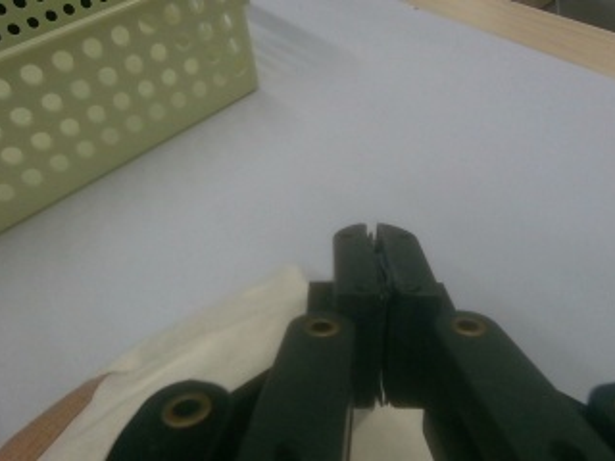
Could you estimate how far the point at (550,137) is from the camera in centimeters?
23.0

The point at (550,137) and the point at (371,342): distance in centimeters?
20.9

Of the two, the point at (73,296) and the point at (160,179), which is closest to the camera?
point at (73,296)

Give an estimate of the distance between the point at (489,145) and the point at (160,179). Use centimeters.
19.1

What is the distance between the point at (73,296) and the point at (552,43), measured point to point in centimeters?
37.7

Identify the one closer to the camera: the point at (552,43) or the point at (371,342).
point at (371,342)

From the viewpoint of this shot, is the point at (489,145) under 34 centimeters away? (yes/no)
yes

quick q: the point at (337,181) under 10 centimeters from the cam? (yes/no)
no

